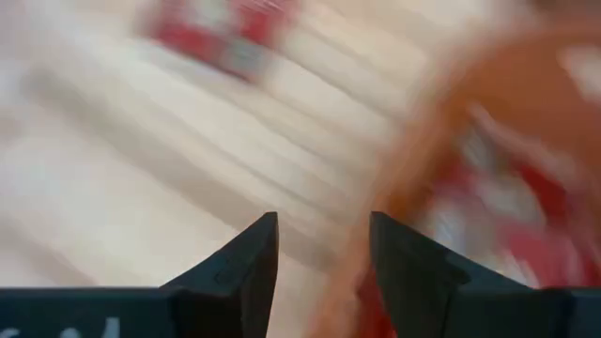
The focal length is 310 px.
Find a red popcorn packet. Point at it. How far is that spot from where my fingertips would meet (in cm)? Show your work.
Where the fingertips would meet: pixel (327, 223), depth: about 10.9 cm
Red popcorn packet: pixel (220, 31), depth: about 26.4 cm
Forward = object depth - fingertip depth = 26.4 - 10.9 = 15.5 cm
Right of the fingertips: about -7.8 cm
Down from the fingertips: about -14.0 cm
Distance = sqrt(forward^2 + right^2 + down^2) = sqrt(15.5^2 + (-7.8)^2 + (-14.0)^2) = 22.3 cm
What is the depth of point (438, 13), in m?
0.25
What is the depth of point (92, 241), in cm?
27.1
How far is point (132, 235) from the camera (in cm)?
26.8
